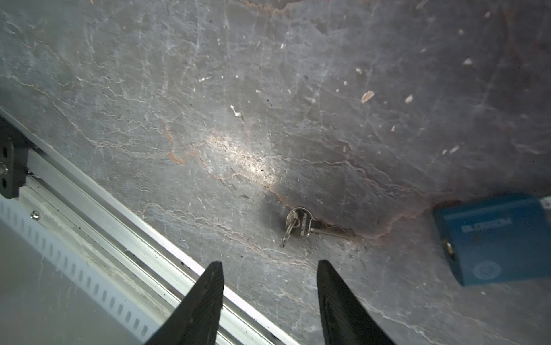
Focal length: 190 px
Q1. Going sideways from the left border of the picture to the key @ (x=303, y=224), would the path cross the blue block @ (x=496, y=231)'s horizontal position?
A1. No

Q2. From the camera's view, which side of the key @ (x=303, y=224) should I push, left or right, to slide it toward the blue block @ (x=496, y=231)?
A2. Left

